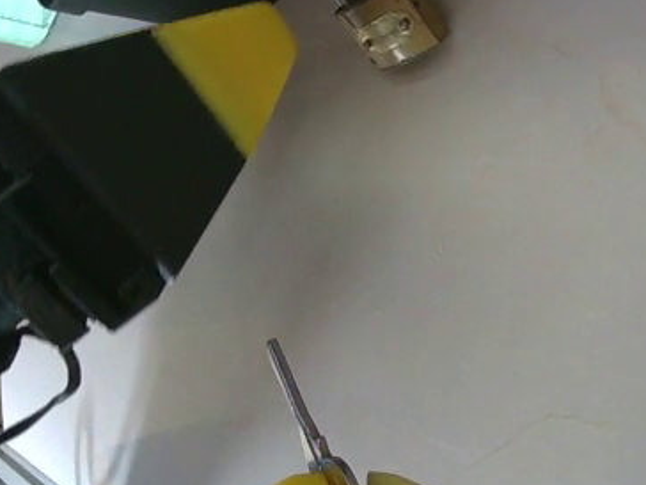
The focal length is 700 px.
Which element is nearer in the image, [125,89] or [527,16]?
[125,89]

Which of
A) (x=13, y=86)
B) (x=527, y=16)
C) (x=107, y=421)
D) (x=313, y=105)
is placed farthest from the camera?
(x=107, y=421)

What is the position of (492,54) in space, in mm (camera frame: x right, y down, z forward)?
(53, -58, 216)

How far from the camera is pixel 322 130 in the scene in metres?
0.28

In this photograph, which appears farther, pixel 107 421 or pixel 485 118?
pixel 107 421

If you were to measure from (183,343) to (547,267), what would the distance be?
0.741ft

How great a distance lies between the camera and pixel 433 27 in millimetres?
223

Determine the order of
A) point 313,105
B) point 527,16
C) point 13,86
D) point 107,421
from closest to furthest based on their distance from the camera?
point 13,86, point 527,16, point 313,105, point 107,421

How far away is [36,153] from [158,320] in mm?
250

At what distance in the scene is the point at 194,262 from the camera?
361 mm

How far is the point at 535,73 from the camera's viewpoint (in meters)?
0.20

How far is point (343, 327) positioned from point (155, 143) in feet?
0.45

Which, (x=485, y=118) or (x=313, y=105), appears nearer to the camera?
(x=485, y=118)

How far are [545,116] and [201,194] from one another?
0.342 feet

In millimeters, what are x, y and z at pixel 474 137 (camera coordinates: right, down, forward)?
(49, -33, 223)

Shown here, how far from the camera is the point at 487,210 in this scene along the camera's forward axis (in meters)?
0.22

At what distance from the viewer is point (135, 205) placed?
160mm

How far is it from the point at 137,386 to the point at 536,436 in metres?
0.28

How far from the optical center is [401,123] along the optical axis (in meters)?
0.25

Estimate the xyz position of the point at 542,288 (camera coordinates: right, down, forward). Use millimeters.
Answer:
(65, 14, 205)

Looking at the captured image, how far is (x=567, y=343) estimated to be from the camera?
0.20 meters

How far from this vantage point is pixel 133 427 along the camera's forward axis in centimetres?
42.5

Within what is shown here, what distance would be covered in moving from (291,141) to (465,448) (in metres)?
0.14
